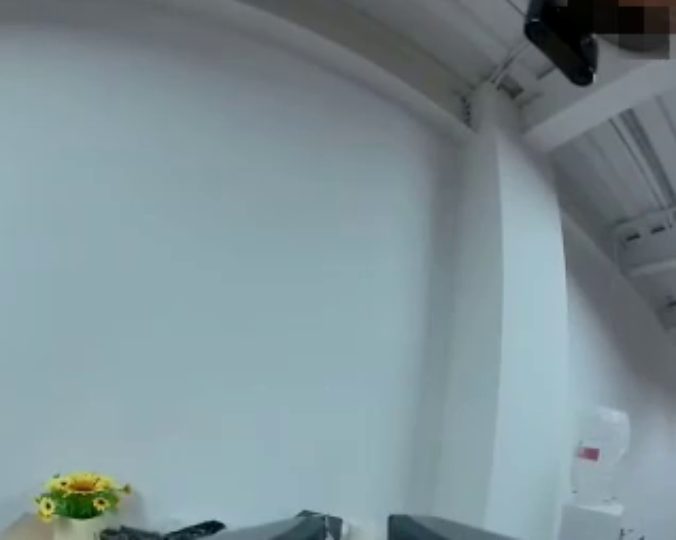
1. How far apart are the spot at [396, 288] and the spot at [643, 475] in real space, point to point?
3.57 meters.
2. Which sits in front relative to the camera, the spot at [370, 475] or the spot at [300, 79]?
The spot at [370, 475].
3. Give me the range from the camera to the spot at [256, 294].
0.96 meters.
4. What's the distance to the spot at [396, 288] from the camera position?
1.21 meters.
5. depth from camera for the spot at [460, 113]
1.64 meters.
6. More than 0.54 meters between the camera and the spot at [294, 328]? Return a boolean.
True
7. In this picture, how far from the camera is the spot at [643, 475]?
2.02 meters.
